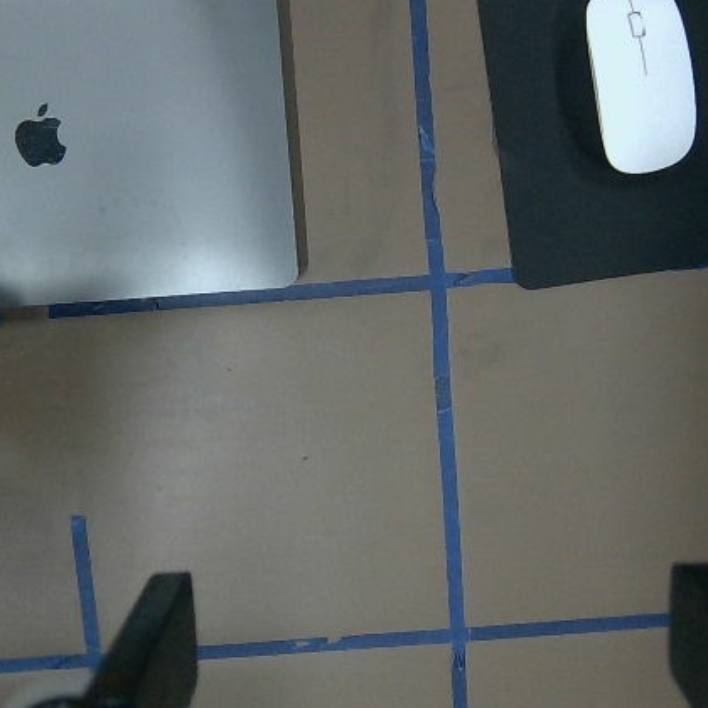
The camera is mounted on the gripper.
(1) gripper to the mouse: go left or go right?
Solution: Right.
(2) Would the mouse remain out ahead of the end effector after it moves 66 centimeters forward?
Solution: No.
(3) Does the hand have to go higher or lower in its camera image to point at the mouse?
Solution: Up.
